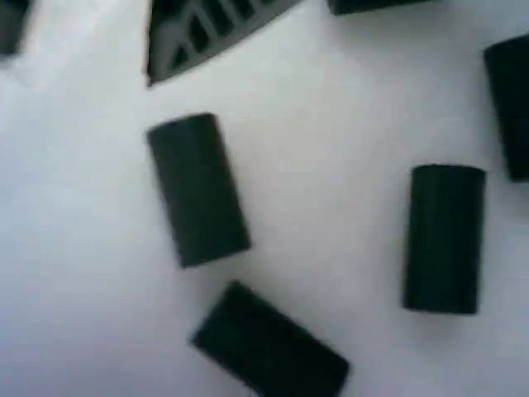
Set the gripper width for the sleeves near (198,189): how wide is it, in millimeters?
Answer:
Approximately 39 millimeters.
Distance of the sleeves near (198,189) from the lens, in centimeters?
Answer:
I'd say 20 centimeters.
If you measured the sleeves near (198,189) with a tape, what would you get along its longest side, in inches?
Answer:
Estimated 3 inches.
